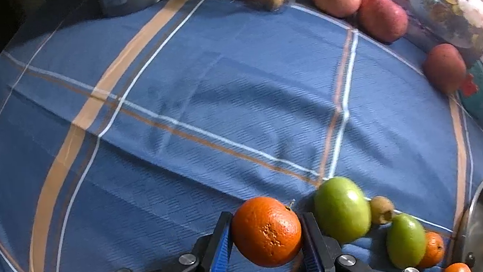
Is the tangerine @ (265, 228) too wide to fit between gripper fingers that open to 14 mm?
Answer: yes
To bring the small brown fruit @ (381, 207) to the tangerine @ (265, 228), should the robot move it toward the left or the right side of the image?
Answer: left
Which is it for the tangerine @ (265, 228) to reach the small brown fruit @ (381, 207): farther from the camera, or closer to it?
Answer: farther
